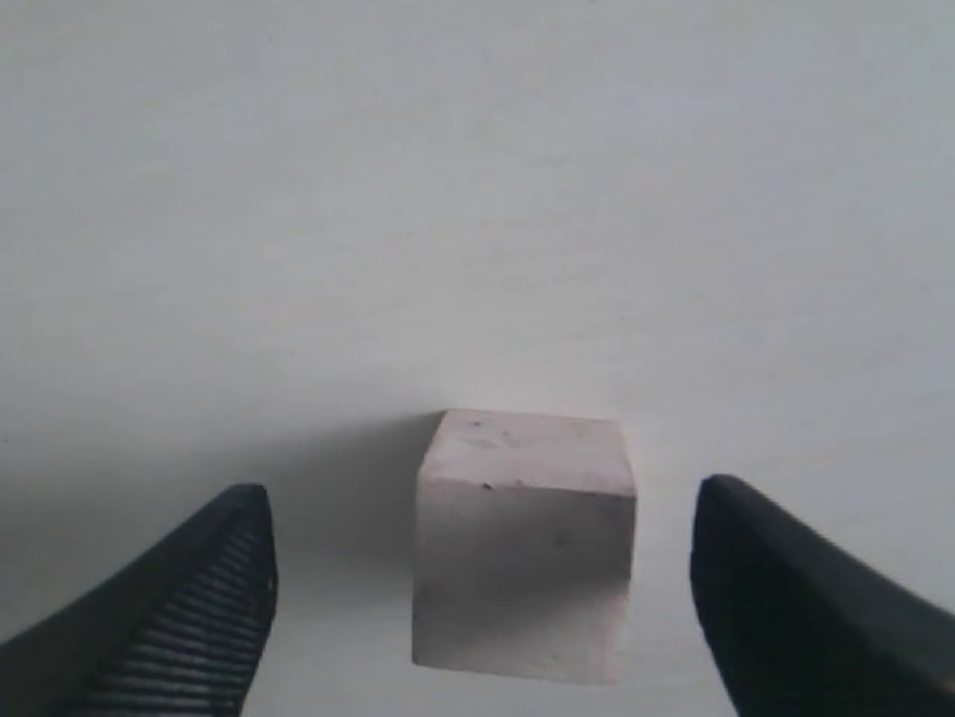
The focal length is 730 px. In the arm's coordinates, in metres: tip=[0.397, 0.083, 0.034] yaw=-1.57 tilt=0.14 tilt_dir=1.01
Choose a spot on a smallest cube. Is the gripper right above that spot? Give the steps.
Smallest cube: pixel (523, 545)
Spot straight below the gripper: (491, 492)
Error right in the image: about 0.006 m
Error up in the image: about -0.009 m
Image right, in the arm's axes = (cos(yaw), sin(yaw)) = (cos(-1.57), sin(-1.57)) = (0.001, -1.000)
Image up, in the arm's axes = (-sin(yaw), cos(yaw)) = (1.000, 0.001)
Move = error right * image right + error up * image up = 0.006 * (0.001, -1.000) + (-0.009) * (1.000, 0.001) = (-0.009, -0.006) m
Goal = tip + move = (0.397, 0.083) + (-0.009, -0.006) = (0.388, 0.077) m
Distance to move = sqrt((-0.009)^2 + (-0.006)^2) = 0.011 m
Lined up (within 0.02 m)? 0.011 < 0.02, so yes
